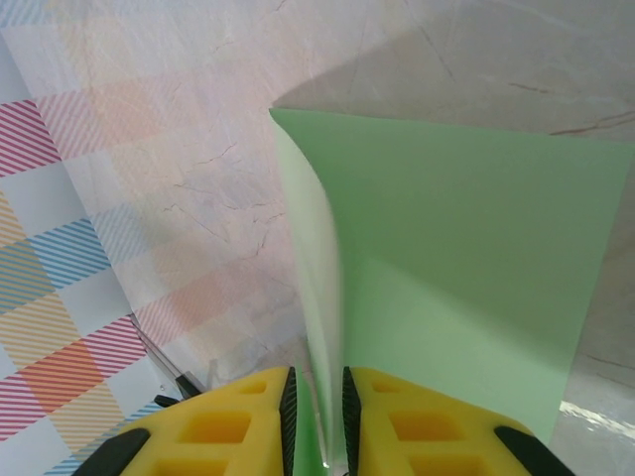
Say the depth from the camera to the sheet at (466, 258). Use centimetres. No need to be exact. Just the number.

9

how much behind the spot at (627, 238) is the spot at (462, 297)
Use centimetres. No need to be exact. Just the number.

3

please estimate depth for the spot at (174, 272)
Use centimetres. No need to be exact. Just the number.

31

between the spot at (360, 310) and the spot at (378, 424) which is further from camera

spot at (360, 310)

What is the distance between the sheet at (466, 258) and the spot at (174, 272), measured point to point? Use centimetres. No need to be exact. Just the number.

26

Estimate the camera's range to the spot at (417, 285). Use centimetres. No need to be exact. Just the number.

11

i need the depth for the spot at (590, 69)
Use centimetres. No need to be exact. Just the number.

6

